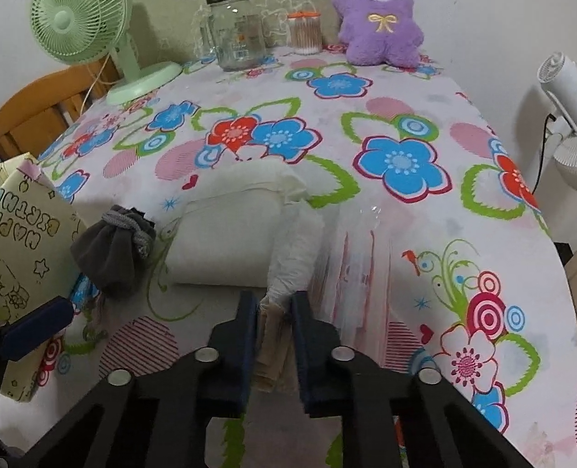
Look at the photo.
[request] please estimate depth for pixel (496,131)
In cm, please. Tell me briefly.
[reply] The camera sees pixel (496,131) at a depth of 52.4 centimeters.
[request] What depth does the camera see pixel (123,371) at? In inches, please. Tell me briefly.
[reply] The camera sees pixel (123,371) at a depth of 2.5 inches.
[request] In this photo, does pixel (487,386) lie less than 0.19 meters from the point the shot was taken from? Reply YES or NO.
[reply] YES
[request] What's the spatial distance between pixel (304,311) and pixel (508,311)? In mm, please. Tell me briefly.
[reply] A string stretched from pixel (304,311) to pixel (508,311) would measure 127 millimeters.
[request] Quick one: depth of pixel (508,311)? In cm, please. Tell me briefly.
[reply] From the lens, pixel (508,311) is about 12.4 centimeters away.
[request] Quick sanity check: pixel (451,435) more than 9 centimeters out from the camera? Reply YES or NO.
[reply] NO
